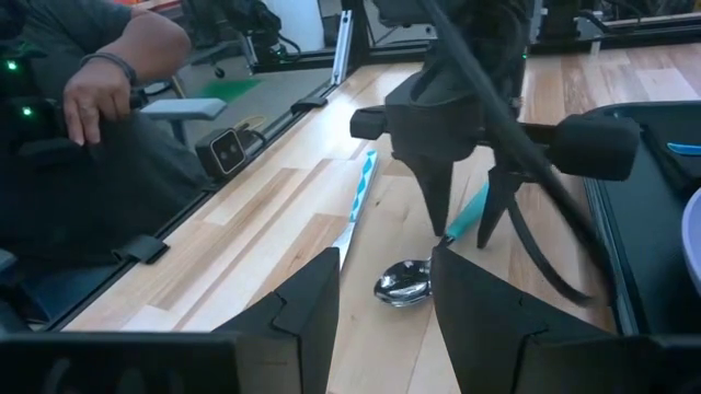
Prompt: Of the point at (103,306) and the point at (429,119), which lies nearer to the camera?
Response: the point at (429,119)

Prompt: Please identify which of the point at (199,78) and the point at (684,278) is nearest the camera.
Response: the point at (684,278)

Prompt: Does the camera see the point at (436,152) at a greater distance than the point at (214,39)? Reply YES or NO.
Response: NO

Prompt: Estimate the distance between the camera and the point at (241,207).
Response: 383 millimeters

